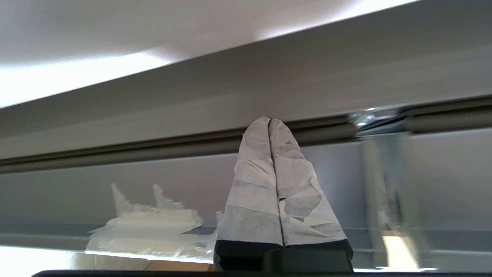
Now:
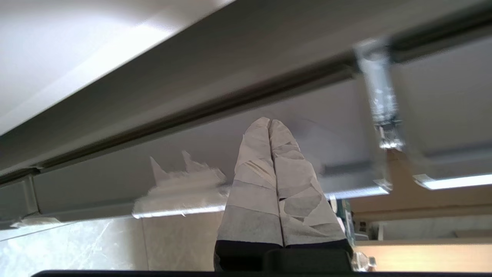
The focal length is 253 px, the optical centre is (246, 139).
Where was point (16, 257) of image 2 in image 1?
out of view
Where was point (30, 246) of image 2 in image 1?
out of view
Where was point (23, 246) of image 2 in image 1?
out of view
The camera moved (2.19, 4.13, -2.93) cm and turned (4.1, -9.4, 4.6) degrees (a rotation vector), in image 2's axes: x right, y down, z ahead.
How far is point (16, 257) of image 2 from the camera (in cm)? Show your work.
Match in image 1: out of view, so can't triangulate
Estimated depth: about 86.9 cm
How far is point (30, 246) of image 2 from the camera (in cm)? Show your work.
Match in image 1: out of view, so can't triangulate
Estimated depth: about 90.8 cm
